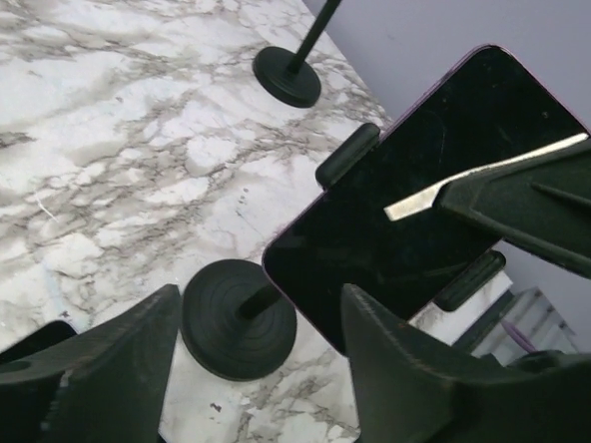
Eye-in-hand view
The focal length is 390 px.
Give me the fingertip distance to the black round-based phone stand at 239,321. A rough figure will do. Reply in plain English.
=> It's 20 cm.
